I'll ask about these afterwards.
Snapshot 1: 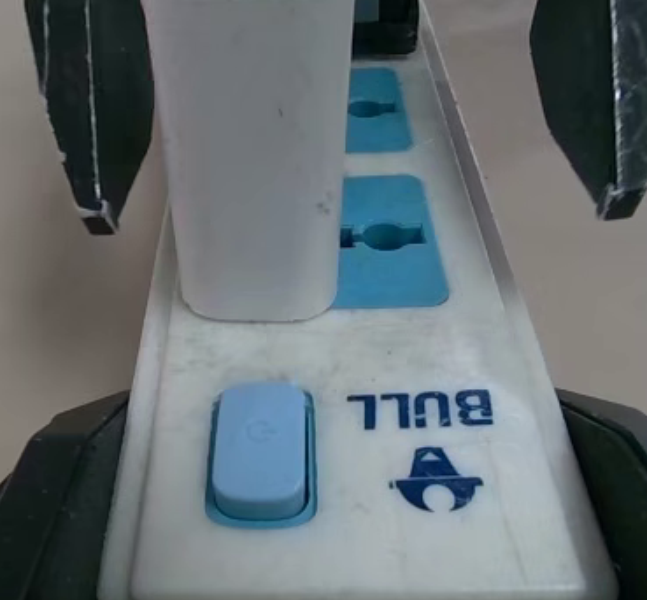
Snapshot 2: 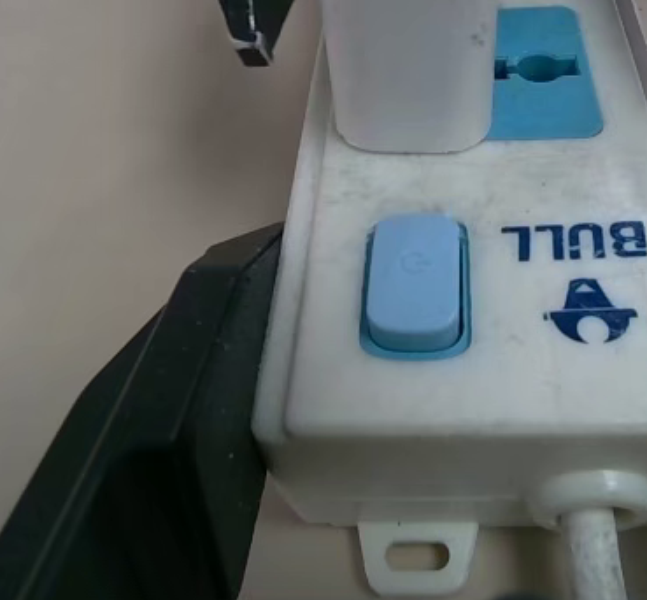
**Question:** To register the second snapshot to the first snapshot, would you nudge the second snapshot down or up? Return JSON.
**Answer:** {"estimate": "down"}

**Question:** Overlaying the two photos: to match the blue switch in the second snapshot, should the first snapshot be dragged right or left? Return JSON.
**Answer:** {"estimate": "right"}

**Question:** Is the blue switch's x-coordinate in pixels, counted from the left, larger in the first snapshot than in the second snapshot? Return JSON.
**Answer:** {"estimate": "no"}

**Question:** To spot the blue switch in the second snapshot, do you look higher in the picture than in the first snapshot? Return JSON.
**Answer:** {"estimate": "yes"}

